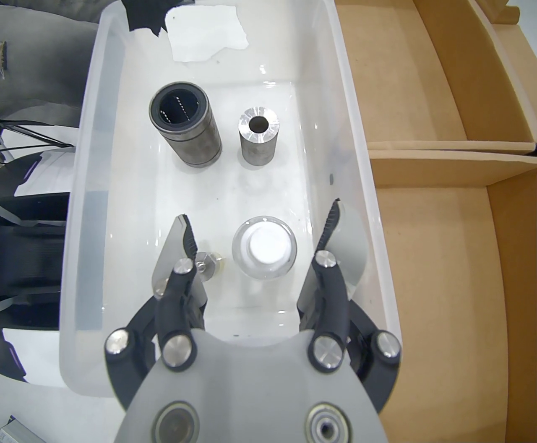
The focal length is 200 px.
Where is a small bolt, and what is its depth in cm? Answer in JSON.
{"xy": [208, 264], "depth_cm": 16.9}
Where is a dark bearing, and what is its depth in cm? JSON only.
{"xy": [184, 123], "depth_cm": 16.3}
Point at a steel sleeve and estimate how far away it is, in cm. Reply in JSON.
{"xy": [259, 136], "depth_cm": 18.2}
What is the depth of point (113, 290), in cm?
18.8
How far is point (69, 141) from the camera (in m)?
0.54
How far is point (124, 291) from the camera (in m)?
0.20
